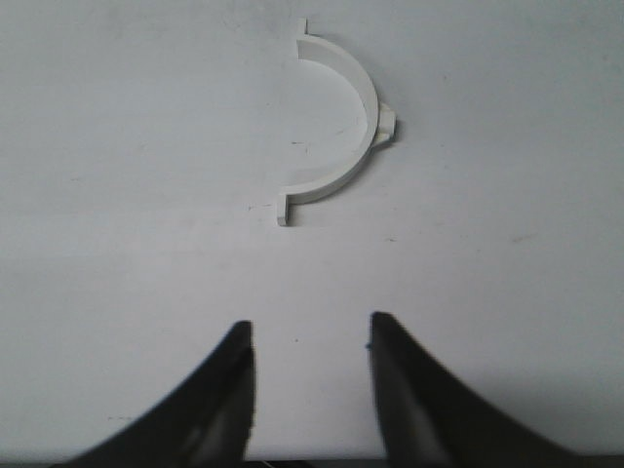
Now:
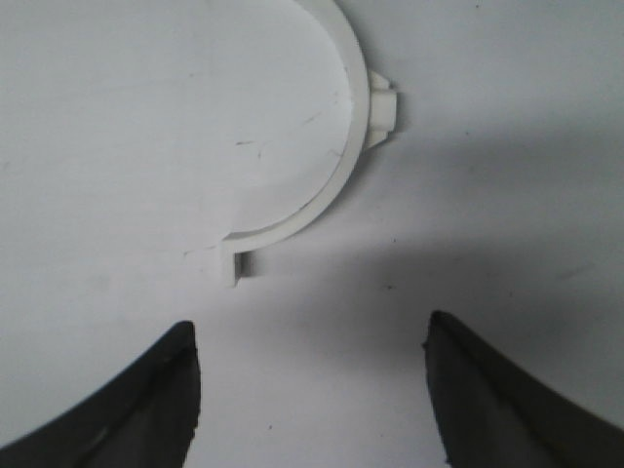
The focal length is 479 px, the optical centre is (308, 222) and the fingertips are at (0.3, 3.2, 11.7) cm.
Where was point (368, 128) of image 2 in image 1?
[376, 132]
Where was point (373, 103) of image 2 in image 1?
[380, 116]
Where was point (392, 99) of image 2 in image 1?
[392, 114]
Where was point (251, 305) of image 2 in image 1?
[291, 245]
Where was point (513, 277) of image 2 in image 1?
[478, 239]
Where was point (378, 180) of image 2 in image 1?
[384, 170]
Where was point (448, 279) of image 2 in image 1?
[432, 237]
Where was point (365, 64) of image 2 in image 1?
[377, 98]
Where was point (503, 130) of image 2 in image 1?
[467, 145]
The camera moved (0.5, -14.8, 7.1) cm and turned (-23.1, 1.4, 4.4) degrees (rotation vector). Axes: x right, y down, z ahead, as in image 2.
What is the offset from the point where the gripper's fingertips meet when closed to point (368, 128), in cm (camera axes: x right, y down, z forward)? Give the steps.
In image 1: (376, 132)
Lens distortion: small
Corrected for the turn = (376, 132) rotated by (23.1, -1.4, -4.4) degrees = (359, -103)
Parallax in y = -103 - 128 = -231 px
Pixels from centre = -103 - 222 = -325 px
Depth = (focal length × move down - pixels from centre × move ahead) / parallax = (479 × (-14.8) - (-325) × 7.1) / (-231) = (-7089.2 - (-2307.5)) / (-231) = -4781.7 / (-231) = 20.7 cm
Right of the camera = (x - centre x) × depth / focal length = (368 - 308) × 20.7 / 479 = 2.6 cm
Down from the camera = (y - centre y) × depth / focal length = (128 - 222) × 20.7 / 479 = -4.1 cm
From the fingertips = (right, down, depth) - fingertips = (2.6, -4.1, 20.7) - (0.3, 3.2, 11.7) = (2.3, -7.3, 9.0) cm
Between the fingers? no
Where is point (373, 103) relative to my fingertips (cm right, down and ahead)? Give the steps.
In image 1: (380, 116)
Lens distortion: small
Corrected for the turn = (380, 116) rotated by (23.1, -1.4, -4.4) degrees = (363, -126)
Parallax in y = -126 - 103 = -229 px
Pixels from centre = -126 - 222 = -348 px
Depth = (focal length × move down - pixels from centre × move ahead) / parallax = (479 × (-14.8) - (-348) × 7.1) / (-229) = (-7089.2 - (-2470.8)) / (-229) = -4618.4 / (-229) = 20.2 cm
Right of the camera = (x - centre x) × depth / focal length = (373 - 308) × 20.2 / 479 = 2.7 cm
Down from the camera = (y - centre y) × depth / focal length = (103 - 222) × 20.2 / 479 = -5.0 cm
From the fingertips = (right, down, depth) - fingertips = (2.7, -5.0, 20.2) - (0.3, 3.2, 11.7) = (2.4, -8.2, 8.5) cm
Between the fingers? no
